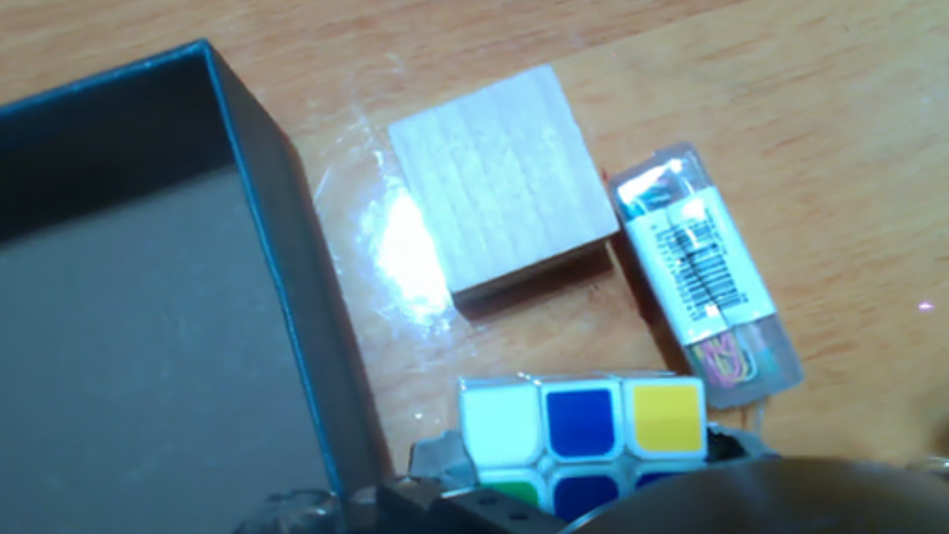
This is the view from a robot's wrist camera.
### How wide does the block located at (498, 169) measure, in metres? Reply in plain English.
Measured across, the block located at (498, 169) comes to 0.047 metres.

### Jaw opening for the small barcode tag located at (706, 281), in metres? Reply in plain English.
The breadth of the small barcode tag located at (706, 281) is about 0.024 metres.

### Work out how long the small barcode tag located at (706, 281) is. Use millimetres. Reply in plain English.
Tip to tip, the small barcode tag located at (706, 281) measures about 35 millimetres.

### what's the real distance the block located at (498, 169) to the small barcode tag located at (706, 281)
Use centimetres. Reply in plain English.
The distance separating the block located at (498, 169) and the small barcode tag located at (706, 281) is roughly 6.1 centimetres.

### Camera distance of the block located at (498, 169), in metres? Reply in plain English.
The camera is separated from the block located at (498, 169) by 0.226 metres.

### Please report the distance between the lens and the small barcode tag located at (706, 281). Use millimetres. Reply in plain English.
The estimated depth of the small barcode tag located at (706, 281) from the camera is 216 millimetres.

